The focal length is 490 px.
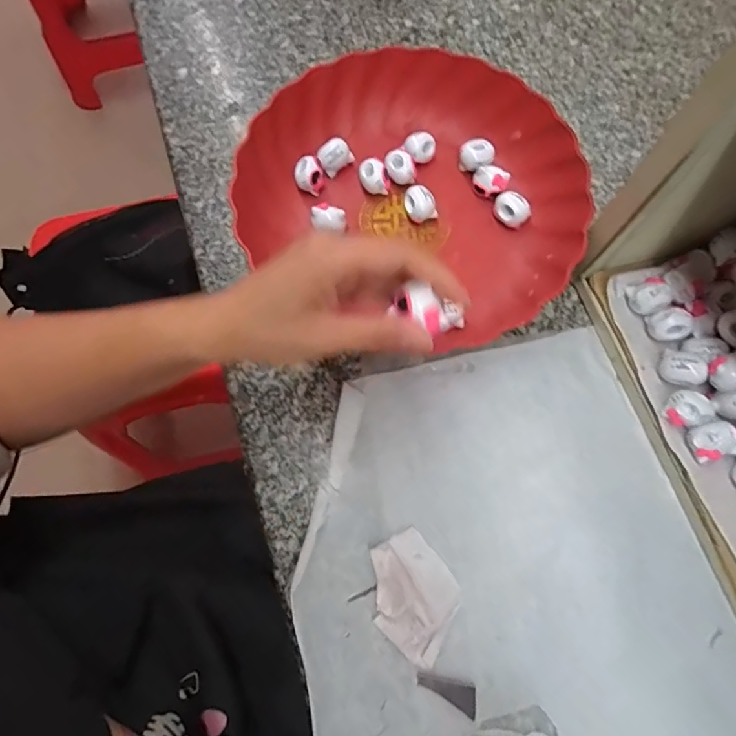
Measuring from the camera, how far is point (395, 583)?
287 mm

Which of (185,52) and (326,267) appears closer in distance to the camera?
(326,267)

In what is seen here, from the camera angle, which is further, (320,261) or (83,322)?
(83,322)

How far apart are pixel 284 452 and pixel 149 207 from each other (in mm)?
400

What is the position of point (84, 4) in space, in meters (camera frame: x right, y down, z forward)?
(-0.914, -1.169, 1.578)

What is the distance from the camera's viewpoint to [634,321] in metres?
0.342

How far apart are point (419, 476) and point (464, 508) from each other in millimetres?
34

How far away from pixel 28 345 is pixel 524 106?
0.377 m

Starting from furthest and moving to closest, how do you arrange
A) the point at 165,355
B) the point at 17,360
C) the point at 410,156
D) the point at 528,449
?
the point at 410,156 → the point at 528,449 → the point at 17,360 → the point at 165,355

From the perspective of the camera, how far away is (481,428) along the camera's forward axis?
12.86 inches

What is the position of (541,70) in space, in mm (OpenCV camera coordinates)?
(154, -265, 443)

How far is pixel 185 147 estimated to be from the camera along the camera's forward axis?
408mm

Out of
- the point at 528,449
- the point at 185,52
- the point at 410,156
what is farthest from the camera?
the point at 185,52

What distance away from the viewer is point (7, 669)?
22.5cm

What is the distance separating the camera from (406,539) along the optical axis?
1.002 ft

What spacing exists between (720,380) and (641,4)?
396mm

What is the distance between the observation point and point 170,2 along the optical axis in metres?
0.466

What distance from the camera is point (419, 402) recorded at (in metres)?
0.335

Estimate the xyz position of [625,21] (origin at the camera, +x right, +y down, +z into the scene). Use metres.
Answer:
(0.240, -0.323, 0.466)

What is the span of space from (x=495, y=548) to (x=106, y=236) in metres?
0.537

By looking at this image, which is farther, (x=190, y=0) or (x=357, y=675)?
(x=190, y=0)

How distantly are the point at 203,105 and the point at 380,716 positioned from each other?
1.549 feet

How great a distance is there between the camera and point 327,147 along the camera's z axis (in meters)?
0.380
